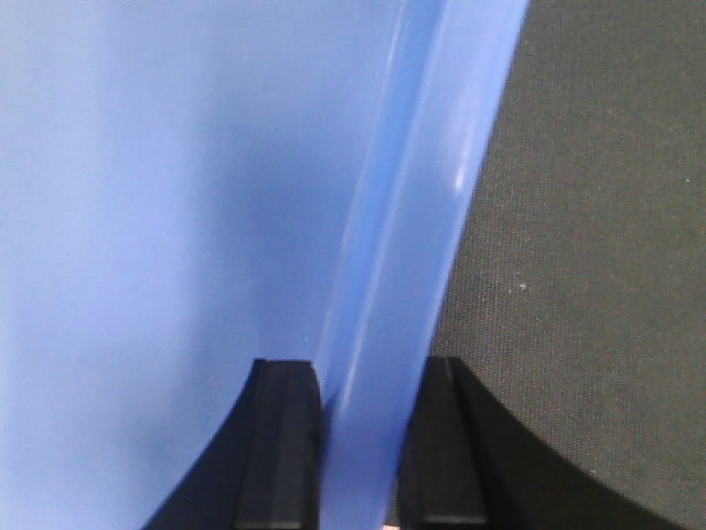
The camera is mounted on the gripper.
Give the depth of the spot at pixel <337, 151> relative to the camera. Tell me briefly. Seen from the camera, the spot at pixel <337, 151> lies at a depth of 15.7 centimetres.
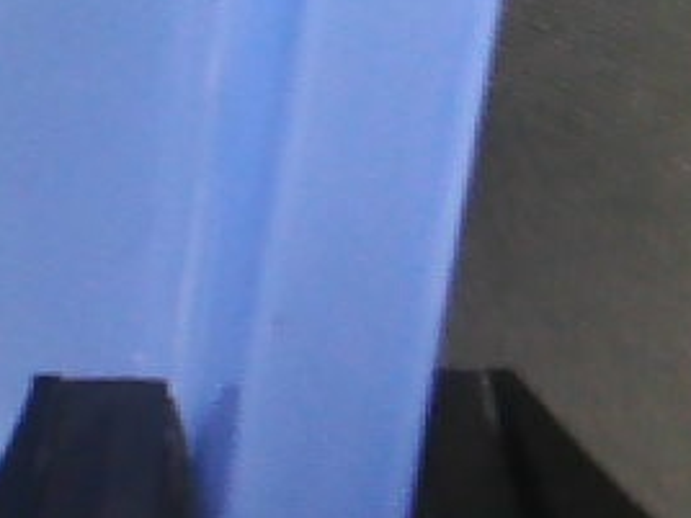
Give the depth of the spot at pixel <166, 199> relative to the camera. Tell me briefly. Seen from the camera, the spot at pixel <166, 199> lies at a depth of 16.4 centimetres.
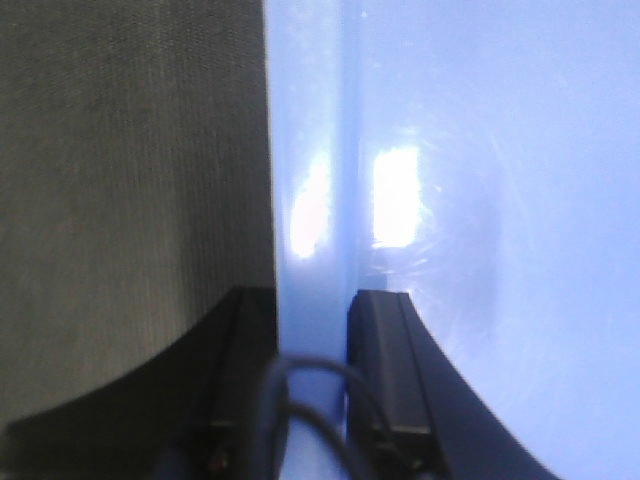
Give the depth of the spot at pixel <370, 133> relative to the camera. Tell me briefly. Seen from the camera, the spot at pixel <370, 133> lies at a depth of 15.8 centimetres.
